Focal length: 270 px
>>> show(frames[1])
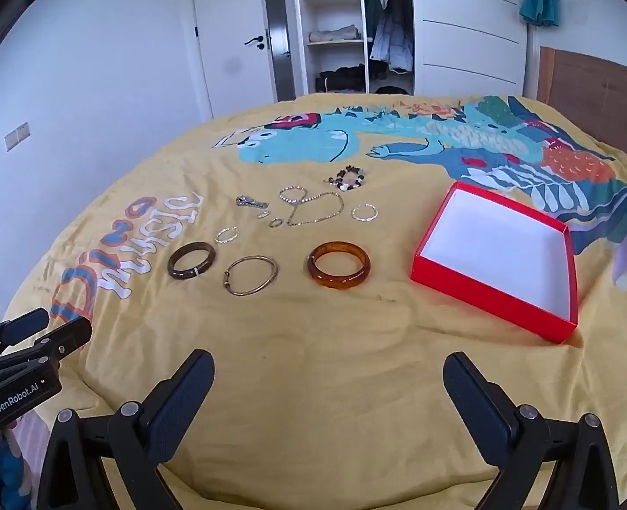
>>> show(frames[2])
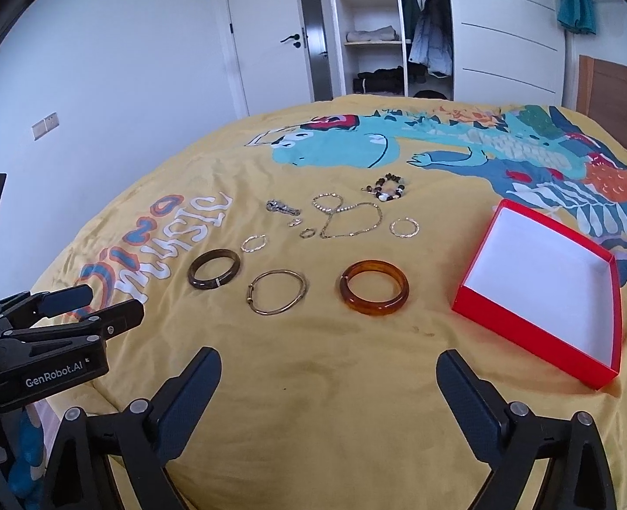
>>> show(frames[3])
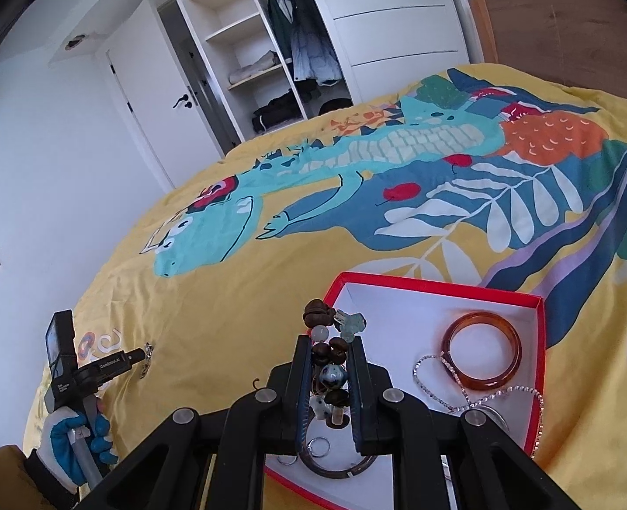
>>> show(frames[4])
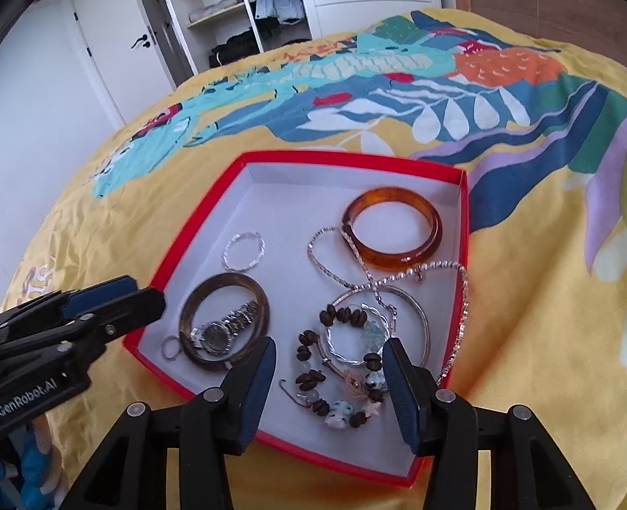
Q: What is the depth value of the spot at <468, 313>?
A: 142 millimetres
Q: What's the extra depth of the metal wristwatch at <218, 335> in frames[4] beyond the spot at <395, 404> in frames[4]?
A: 90 millimetres
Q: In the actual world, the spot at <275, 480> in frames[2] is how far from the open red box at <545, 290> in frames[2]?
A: 348 millimetres
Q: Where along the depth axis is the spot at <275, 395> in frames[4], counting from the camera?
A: 148 millimetres
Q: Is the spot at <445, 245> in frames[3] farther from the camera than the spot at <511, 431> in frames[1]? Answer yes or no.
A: yes
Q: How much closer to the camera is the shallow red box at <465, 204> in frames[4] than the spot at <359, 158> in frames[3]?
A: 415 millimetres
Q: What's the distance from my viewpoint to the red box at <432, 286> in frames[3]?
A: 229 millimetres
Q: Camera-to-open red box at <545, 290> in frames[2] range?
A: 234 millimetres
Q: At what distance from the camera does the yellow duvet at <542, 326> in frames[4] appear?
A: 107 millimetres
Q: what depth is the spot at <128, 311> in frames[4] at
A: 113 millimetres
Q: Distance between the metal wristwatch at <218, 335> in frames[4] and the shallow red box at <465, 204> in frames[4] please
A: 191 millimetres
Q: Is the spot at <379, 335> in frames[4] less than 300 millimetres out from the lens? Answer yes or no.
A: yes
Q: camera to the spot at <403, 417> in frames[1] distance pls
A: 178 millimetres
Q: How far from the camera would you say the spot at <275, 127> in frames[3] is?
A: 1536 millimetres
